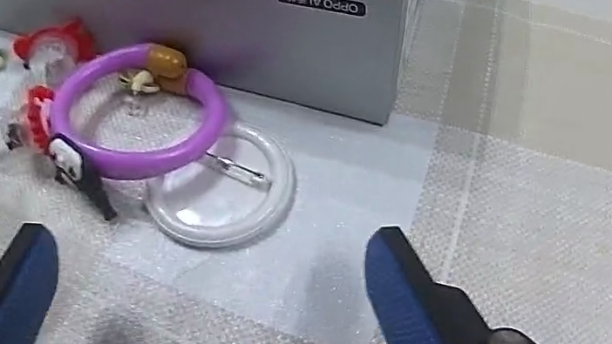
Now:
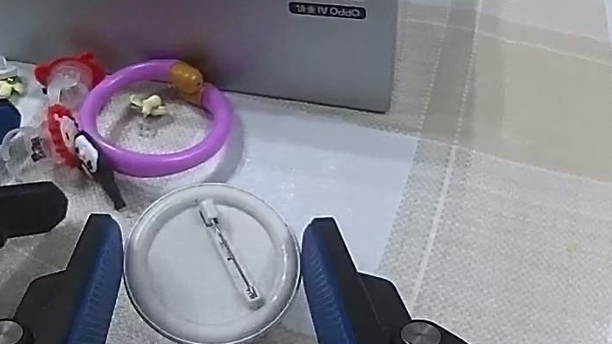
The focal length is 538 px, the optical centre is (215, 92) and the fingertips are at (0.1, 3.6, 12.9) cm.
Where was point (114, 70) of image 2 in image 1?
[98, 54]
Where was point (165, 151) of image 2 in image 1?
[155, 138]
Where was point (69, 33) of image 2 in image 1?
[56, 6]
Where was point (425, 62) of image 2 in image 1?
[444, 43]
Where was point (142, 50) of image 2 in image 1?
[134, 24]
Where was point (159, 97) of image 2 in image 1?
[150, 78]
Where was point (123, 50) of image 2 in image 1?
[113, 23]
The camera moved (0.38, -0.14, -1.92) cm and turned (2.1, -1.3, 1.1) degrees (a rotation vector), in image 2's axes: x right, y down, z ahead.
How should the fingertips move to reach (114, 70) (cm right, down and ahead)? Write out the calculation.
Same point in image 1: (98, 54)
Lens distortion: small
Without the rotation = (98, 54) rotated by (-2.1, 1.3, -1.1) degrees = (110, 76)
Disparity in y = 76 - 70 = 6 px, too small to triangulate
Depth by eye ~ 21.6 cm
Right of the camera = (x - centre x) * depth / focal length = (114 - 215) * 21.6 / 538 = -4.1 cm
Down from the camera = (y - centre y) * depth / focal length = (70 - 92) * 21.6 / 538 = -0.9 cm
From the fingertips = (right, down, depth) - fingertips = (-4.1, -0.9, 21.6) - (0.1, 3.6, 12.9) = (-4.2, -4.5, 8.7) cm
Between the fingers? no
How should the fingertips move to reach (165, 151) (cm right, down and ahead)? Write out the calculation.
Same point in image 1: (155, 138)
Lens distortion: small
Without the rotation = (155, 138) rotated by (-2.1, 1.3, -1.1) degrees = (168, 159)
Disparity in y = 159 - 151 = 8 px, too small to triangulate
Depth by eye ~ 18.9 cm
Right of the camera = (x - centre x) * depth / focal length = (165 - 215) * 18.9 / 538 = -1.8 cm
Down from the camera = (y - centre y) * depth / focal length = (151 - 92) * 18.9 / 538 = 2.1 cm
From the fingertips = (right, down, depth) - fingertips = (-1.8, 2.1, 18.9) - (0.1, 3.6, 12.9) = (-1.9, -1.5, 6.0) cm
Between the fingers? no
